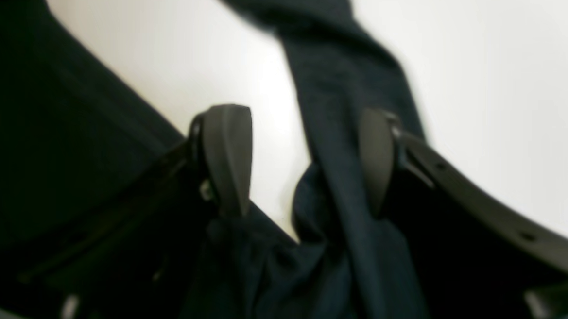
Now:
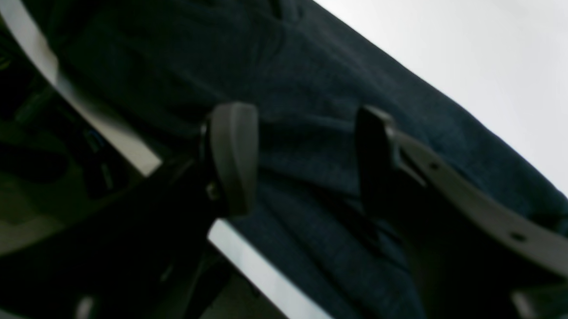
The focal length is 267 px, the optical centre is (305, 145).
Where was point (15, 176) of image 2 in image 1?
out of view
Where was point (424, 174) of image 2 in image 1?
on the gripper
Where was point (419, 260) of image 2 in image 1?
on the gripper
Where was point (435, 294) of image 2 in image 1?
on the gripper
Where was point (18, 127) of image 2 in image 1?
out of view
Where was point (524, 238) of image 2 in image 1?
on the gripper
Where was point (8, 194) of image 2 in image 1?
out of view
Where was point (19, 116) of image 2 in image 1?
out of view
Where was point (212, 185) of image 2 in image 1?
on the gripper
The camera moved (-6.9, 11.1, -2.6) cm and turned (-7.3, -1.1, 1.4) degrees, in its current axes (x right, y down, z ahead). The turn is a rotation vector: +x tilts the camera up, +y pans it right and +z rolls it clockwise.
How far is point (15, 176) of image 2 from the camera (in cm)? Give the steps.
In image 1: out of view, so can't triangulate
Depth ~ 90.4 cm
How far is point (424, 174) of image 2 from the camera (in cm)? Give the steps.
In image 1: it moves with the camera, so can't triangulate
Depth ~ 7.3 cm
